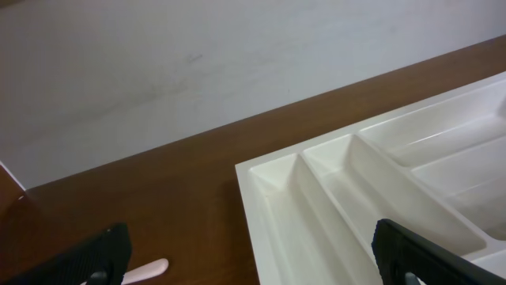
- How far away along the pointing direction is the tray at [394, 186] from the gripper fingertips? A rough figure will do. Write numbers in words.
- sixteen centimetres
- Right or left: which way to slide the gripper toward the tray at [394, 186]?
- right
